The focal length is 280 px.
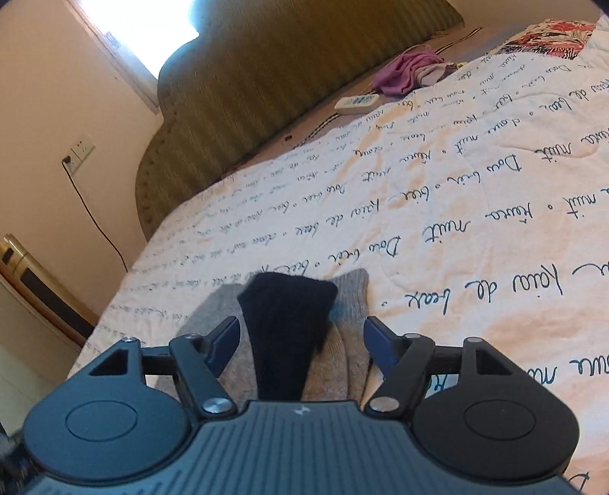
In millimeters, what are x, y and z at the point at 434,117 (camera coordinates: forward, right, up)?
(346, 192, 200)

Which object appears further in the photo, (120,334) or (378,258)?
(120,334)

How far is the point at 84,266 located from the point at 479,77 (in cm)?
135.6

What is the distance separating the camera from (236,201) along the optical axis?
1.893 feet

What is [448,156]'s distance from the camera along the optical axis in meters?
0.27

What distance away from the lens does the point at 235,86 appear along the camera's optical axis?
36.42 inches

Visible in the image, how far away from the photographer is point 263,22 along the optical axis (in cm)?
84.4

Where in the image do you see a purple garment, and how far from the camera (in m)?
(402, 72), 0.614 m

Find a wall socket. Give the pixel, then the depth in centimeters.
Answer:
[77, 153], 81.6 centimeters

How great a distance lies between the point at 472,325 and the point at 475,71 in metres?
0.48

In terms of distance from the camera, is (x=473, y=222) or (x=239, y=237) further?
(x=239, y=237)

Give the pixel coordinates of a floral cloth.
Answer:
[547, 36]

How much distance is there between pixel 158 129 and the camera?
0.92 meters

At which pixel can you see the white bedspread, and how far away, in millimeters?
(456, 213), 214 millimeters

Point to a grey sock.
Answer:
[346, 342]

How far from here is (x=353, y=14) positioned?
3.039 ft

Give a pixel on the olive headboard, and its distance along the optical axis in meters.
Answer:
(266, 87), 0.965 meters

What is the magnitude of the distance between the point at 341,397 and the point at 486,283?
0.12 meters

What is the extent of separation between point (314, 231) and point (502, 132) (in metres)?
0.25

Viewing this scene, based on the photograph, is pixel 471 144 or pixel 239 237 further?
pixel 239 237

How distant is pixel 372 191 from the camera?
0.32 meters

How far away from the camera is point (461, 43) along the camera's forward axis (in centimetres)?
74.2

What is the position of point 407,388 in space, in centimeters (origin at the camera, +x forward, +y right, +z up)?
(6.2, 2.6, -3.3)
